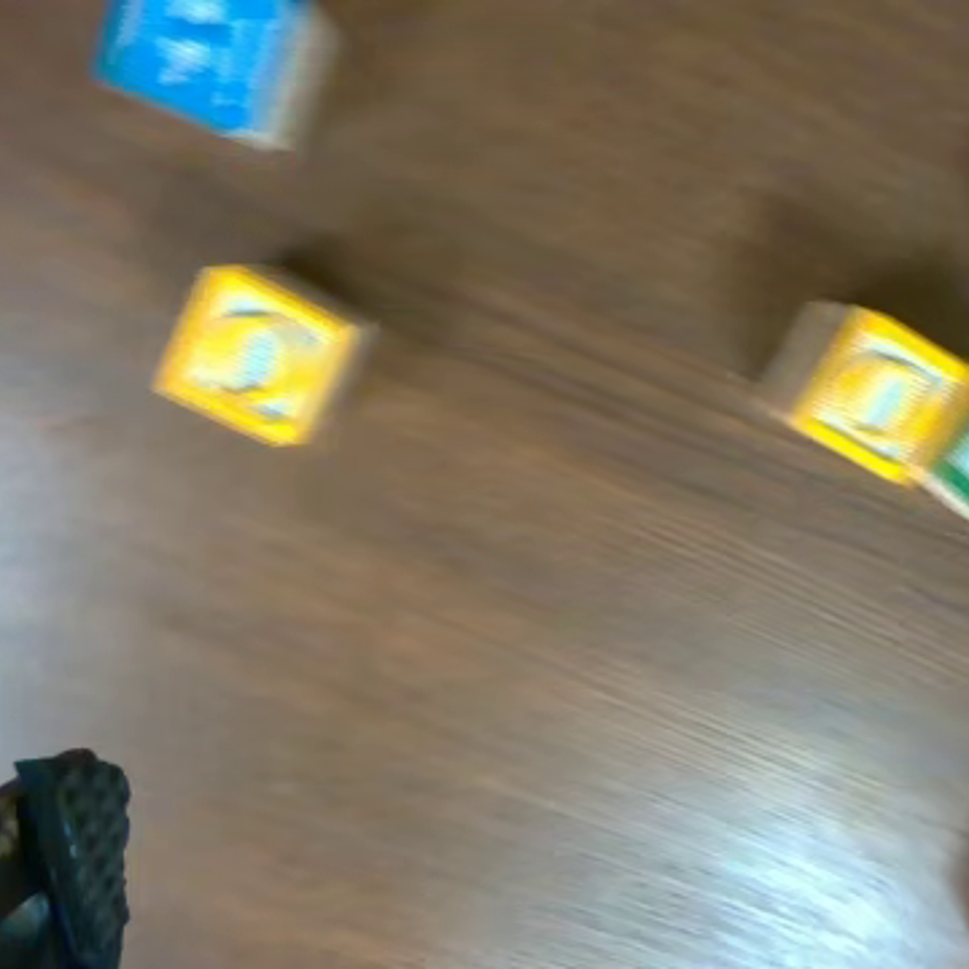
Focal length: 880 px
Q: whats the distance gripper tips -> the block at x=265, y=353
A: The gap is 126mm.
